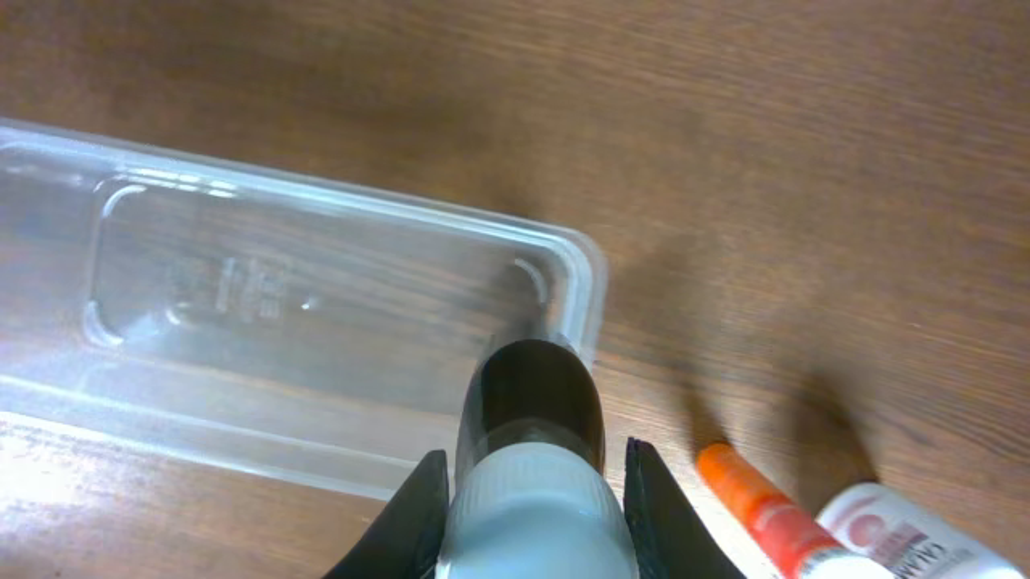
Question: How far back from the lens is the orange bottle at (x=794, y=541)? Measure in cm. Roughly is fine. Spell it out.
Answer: Twenty-two centimetres.

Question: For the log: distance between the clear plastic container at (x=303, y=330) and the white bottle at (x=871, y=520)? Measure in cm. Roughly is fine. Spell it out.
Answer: Thirty-five centimetres.

